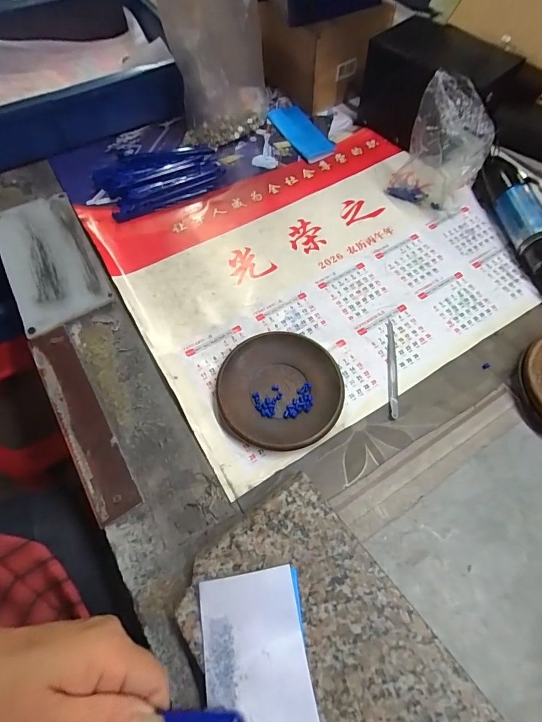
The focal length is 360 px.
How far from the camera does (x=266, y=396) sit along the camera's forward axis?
1.102 feet

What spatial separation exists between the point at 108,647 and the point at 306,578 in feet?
0.42

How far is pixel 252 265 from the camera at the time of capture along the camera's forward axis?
42.0 cm

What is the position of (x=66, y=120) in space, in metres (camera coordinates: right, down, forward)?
(-0.274, -0.323, 0.483)

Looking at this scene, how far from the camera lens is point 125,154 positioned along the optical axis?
20.34 inches

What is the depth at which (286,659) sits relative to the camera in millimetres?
232

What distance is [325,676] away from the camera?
0.23 m

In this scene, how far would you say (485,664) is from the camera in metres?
0.25

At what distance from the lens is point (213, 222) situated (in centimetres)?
45.4

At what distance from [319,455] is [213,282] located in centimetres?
22.1

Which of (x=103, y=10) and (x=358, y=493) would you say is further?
(x=103, y=10)

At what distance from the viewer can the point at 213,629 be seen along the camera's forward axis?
23.7 cm

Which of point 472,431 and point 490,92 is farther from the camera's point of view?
point 490,92

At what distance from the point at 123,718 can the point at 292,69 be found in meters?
0.71

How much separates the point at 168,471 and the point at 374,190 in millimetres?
423

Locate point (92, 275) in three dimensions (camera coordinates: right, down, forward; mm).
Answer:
(-201, -96, 406)

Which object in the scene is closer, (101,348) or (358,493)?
(358,493)

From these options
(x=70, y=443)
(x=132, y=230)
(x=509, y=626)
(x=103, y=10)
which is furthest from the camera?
(x=103, y=10)

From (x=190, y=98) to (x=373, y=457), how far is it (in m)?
0.53

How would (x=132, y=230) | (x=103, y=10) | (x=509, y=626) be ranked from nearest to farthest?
(x=509, y=626) → (x=132, y=230) → (x=103, y=10)

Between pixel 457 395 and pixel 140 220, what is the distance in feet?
1.36

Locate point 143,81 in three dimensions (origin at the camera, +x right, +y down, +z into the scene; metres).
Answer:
(-0.173, -0.378, 0.488)

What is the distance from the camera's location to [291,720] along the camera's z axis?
218 millimetres
